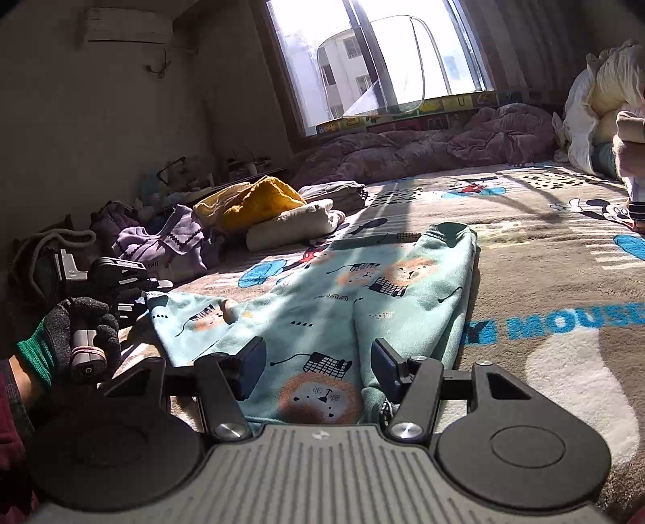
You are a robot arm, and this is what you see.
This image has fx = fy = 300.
* **the brown blanket @ (544,362) depth:** 0.17 meters
* **measured depth of the purple quilt @ (443,145):** 1.38 meters
* **depth to the spot at (295,170):** 2.02 meters
* **the spot at (250,124) depth value:** 2.12 meters
* **the spot at (510,188) observed depth:** 0.69 meters
* **nearest to cam (the spot at (276,93)|the spot at (344,269)):** The spot at (344,269)
* **viewer distance to the spot at (268,257):** 0.62 meters
* **viewer distance to the spot at (429,33):** 1.33 meters
